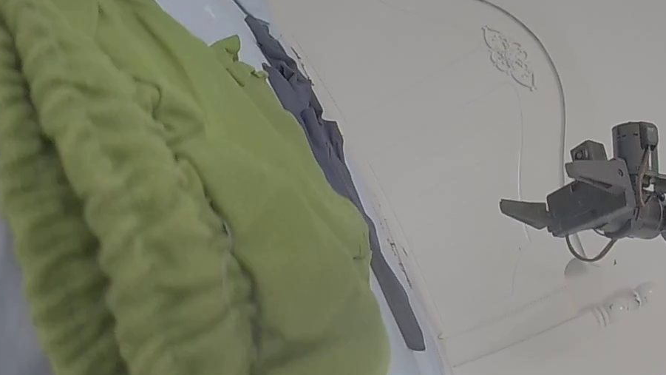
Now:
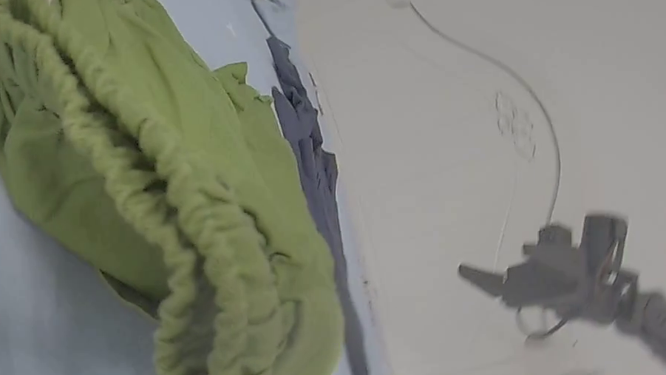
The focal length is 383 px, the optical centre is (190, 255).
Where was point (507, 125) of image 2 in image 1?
[500, 57]
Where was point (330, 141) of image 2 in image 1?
[327, 110]
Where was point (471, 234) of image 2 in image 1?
[488, 174]
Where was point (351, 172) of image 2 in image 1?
[353, 139]
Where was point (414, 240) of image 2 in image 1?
[432, 192]
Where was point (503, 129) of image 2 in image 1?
[498, 62]
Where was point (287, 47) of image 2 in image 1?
[266, 24]
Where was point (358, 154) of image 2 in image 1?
[358, 119]
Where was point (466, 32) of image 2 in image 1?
out of view
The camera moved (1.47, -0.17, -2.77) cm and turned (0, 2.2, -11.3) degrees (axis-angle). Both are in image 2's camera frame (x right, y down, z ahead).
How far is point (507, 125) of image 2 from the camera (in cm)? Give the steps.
Match in image 1: (500, 57)
Lens distortion: too large to triangulate
Depth by eye ≈ 85.9 cm
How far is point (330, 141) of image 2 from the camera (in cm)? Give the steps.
Match in image 1: (327, 110)
Lens distortion: too large to triangulate
Depth by eye ≈ 113.8 cm
